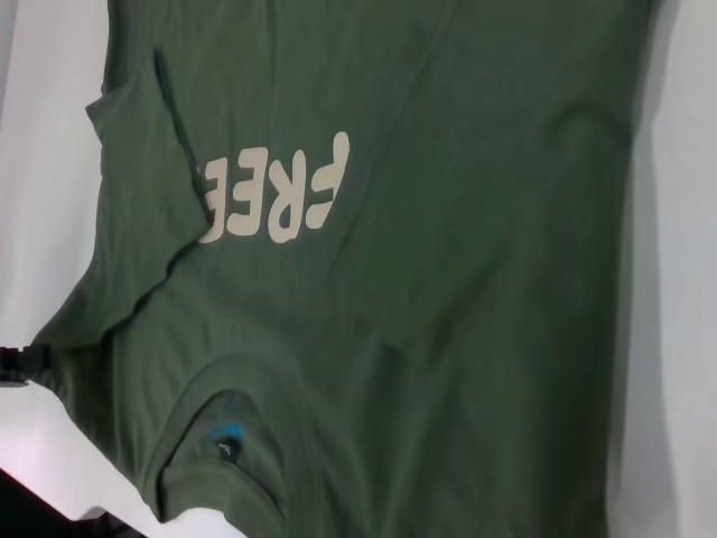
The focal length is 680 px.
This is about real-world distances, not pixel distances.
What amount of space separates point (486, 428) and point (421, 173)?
11.2cm

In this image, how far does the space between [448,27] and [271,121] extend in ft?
0.441

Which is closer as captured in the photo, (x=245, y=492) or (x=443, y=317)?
(x=443, y=317)

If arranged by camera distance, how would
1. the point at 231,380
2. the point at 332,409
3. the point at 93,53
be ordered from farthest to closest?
the point at 93,53, the point at 231,380, the point at 332,409

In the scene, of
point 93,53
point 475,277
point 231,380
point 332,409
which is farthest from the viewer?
point 93,53

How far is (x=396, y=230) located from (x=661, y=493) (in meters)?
0.148

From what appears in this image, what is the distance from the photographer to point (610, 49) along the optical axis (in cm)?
23.5

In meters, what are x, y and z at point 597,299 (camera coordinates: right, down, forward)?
(0.078, 0.010, 0.229)

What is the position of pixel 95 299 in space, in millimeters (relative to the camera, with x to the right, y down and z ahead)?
(-217, 23, 551)

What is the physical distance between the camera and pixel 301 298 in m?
0.351

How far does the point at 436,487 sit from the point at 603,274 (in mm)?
105

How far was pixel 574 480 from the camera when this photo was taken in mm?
226

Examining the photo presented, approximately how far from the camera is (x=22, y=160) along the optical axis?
2.628ft

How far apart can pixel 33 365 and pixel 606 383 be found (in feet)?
1.529

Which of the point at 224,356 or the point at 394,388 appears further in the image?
the point at 224,356

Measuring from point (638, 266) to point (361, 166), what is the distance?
146 mm

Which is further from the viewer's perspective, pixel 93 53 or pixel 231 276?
pixel 93 53

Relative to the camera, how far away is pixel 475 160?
273 millimetres

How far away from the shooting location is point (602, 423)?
0.741ft

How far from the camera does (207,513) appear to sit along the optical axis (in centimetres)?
40.6

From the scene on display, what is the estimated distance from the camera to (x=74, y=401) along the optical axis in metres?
0.506

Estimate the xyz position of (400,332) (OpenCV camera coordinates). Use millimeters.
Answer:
(15, 26, 292)

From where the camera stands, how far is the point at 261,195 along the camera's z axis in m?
0.393
